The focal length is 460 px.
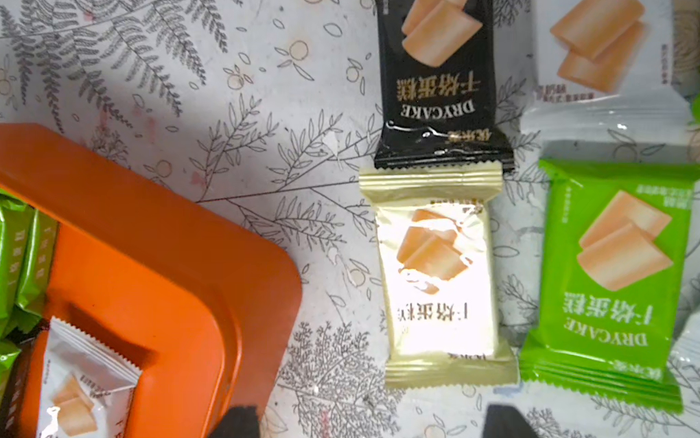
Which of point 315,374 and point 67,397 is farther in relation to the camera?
point 67,397

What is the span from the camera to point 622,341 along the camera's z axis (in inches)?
6.43

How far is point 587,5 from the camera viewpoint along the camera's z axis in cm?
14.7

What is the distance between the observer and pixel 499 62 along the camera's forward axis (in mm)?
173

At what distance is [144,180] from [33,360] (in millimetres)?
126

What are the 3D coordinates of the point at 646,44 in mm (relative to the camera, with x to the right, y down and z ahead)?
(99, -54, 144)

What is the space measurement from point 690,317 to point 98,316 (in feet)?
0.88

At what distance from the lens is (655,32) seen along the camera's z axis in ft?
0.47

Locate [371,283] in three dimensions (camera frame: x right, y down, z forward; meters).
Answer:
(0.010, 0.026, 0.207)

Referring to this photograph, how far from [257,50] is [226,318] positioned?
109 millimetres

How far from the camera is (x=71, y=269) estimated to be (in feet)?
0.84

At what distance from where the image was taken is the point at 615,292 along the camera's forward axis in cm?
16.2

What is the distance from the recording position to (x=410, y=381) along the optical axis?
0.20 meters

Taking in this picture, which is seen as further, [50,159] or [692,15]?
[50,159]

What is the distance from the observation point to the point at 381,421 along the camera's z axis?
0.712 ft

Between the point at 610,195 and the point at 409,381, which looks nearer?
the point at 610,195

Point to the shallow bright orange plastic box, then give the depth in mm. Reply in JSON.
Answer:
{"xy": [145, 213], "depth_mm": 198}

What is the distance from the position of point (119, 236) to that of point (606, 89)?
7.06 inches
